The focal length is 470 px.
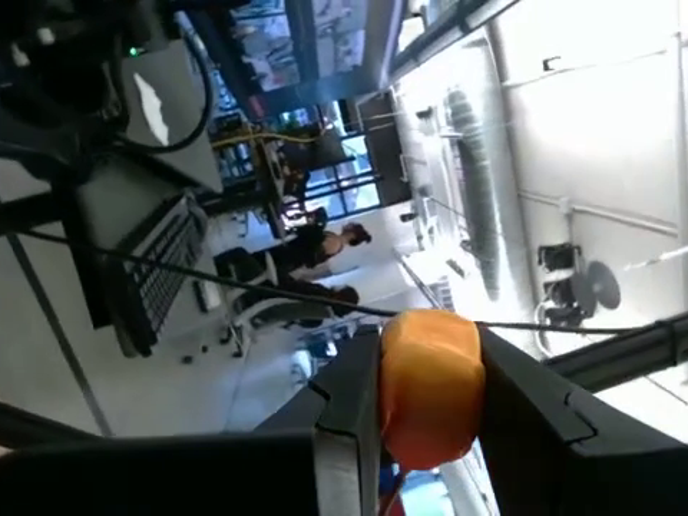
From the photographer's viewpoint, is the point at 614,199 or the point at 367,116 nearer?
the point at 614,199

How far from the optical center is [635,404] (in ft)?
10.740

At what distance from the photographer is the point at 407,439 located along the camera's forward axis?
0.302 feet

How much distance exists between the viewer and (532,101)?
12.290 ft

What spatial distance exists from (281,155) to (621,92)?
232.4cm

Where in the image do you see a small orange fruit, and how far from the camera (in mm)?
(432, 387), 87 mm

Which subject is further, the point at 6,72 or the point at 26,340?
the point at 26,340

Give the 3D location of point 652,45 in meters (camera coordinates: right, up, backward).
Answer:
(1.702, 1.176, -2.409)

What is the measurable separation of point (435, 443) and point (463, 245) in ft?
15.667

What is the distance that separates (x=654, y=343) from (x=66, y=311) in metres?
2.405

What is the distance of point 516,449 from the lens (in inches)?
2.90

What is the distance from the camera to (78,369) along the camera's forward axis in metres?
2.197

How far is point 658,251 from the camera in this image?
107.15 inches

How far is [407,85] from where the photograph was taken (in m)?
4.881

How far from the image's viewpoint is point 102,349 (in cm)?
243.8

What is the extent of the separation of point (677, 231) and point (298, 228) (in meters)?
2.562

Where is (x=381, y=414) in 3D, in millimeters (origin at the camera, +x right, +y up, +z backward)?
(8, -31, -92)

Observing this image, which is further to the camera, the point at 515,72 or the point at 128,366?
the point at 515,72
